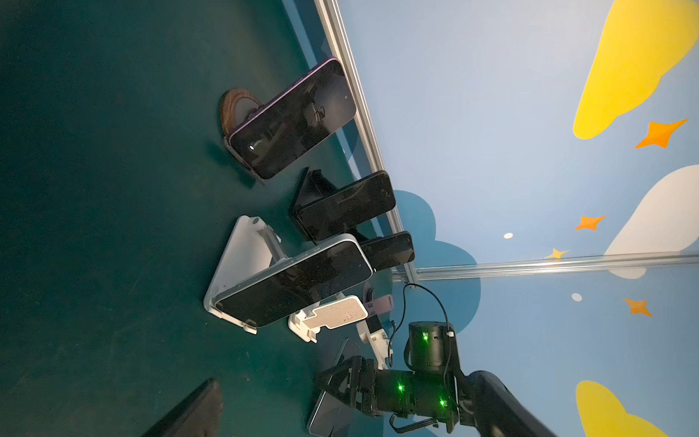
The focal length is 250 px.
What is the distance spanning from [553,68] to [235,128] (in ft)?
1.76

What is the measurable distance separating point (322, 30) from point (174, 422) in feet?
1.72

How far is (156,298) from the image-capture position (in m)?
0.20

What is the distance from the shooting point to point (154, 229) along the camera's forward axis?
0.20 metres

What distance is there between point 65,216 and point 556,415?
0.95 metres

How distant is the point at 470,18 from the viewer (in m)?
0.43

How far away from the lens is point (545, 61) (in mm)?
451

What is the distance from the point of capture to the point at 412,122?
1.847ft

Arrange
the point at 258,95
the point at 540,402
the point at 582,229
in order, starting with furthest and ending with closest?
the point at 582,229, the point at 540,402, the point at 258,95

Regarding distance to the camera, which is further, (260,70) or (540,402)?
(540,402)

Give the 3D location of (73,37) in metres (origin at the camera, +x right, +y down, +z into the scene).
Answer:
(-0.186, -0.114, 0.175)

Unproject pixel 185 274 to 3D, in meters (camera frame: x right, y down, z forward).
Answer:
(-0.147, 0.048, 0.221)

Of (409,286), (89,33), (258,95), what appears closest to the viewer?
(89,33)

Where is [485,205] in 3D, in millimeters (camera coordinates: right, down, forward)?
(375, -31, 695)

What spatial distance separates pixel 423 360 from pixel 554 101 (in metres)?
0.51

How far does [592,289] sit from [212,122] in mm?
1053

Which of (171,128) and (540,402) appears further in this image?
(540,402)

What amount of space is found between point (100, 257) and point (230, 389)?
16.6 cm

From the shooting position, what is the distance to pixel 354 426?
48.3 cm

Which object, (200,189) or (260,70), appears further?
(260,70)

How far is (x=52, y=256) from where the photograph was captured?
0.15 m

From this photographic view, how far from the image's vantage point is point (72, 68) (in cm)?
17.2

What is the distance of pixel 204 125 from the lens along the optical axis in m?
0.26
